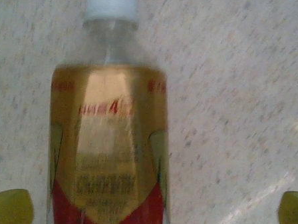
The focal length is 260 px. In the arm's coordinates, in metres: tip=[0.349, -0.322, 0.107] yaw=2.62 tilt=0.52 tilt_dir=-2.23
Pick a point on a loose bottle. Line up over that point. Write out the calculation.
Loose bottle: pixel (108, 162)
Where the gripper would land: (149, 183)
Error right in the picture ≈ -0.020 m
Error up in the picture ≈ 0.010 m
Picture right, in the arm's axes = (cos(yaw), sin(yaw)) = (cos(2.62), sin(2.62)) = (-0.867, 0.498)
Picture up, in the arm's axes = (-sin(yaw), cos(yaw)) = (-0.498, -0.867)
Move = error right × picture right + error up × picture up = -0.020 × (-0.867, 0.498) + 0.010 × (-0.498, -0.867) = (0.012, -0.019) m
New position = tip + move = (0.349, -0.322) + (0.012, -0.019) = (0.361, -0.341) m
Length of the move = √(0.012² + (-0.019)²) = 0.022 m
Lined up before the move (within 0.02 m)? 0.022 ≥ 0.02, so no
